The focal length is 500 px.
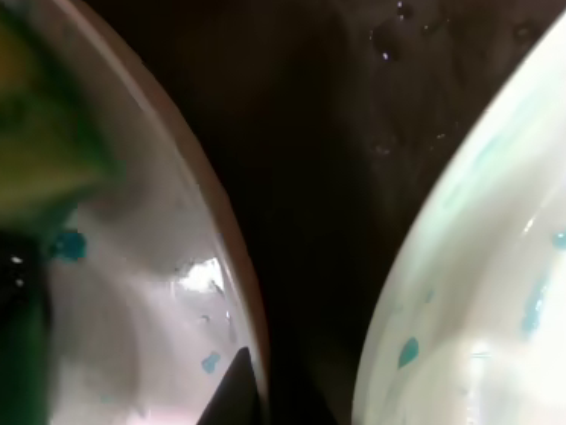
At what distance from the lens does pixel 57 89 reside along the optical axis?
8.3cm

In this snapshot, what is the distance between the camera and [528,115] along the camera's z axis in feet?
0.218

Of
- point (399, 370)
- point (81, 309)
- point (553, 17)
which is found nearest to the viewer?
point (553, 17)

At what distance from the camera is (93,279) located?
102 mm

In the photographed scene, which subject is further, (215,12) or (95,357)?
(95,357)

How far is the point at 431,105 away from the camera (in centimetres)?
7.4

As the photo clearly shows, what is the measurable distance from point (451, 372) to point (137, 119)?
2.70 inches

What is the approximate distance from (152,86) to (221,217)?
2.7cm

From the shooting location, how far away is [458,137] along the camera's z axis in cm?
7.5

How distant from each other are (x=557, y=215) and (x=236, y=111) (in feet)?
0.171

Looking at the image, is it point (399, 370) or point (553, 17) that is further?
point (399, 370)

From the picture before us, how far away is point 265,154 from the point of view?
86 millimetres

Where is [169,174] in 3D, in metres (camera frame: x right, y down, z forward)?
(-0.021, -0.007, 0.088)

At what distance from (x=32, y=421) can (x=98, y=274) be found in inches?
1.21

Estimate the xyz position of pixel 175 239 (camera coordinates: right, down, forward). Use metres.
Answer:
(-0.020, 0.005, 0.093)

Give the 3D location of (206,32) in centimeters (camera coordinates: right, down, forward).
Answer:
(-1.3, -3.1, 8.3)

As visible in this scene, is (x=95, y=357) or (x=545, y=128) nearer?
(x=545, y=128)

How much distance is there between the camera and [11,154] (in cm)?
7.5

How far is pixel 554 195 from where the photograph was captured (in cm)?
6.8

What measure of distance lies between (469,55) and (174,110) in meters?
0.050

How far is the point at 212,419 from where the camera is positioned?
0.216ft

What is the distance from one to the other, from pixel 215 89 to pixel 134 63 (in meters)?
0.016

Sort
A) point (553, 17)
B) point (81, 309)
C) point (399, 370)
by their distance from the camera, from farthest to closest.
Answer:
1. point (81, 309)
2. point (399, 370)
3. point (553, 17)
